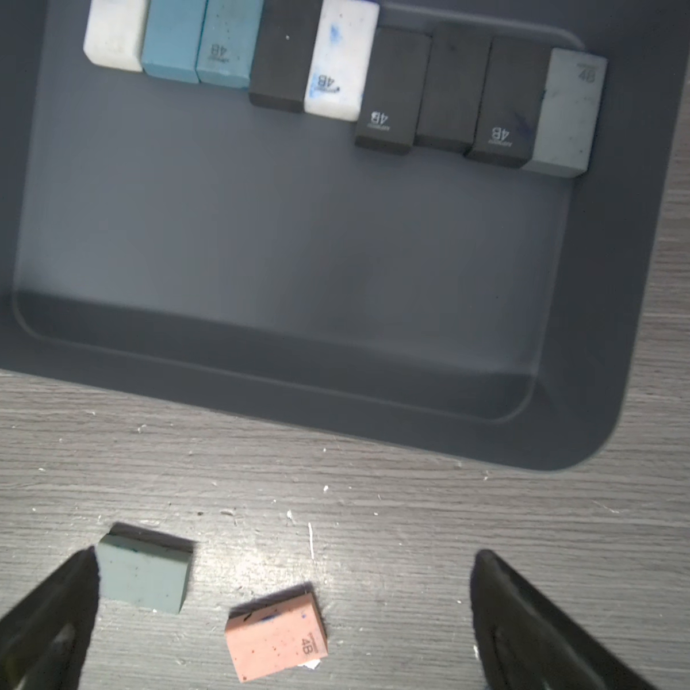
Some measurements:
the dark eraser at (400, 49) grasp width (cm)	2.4
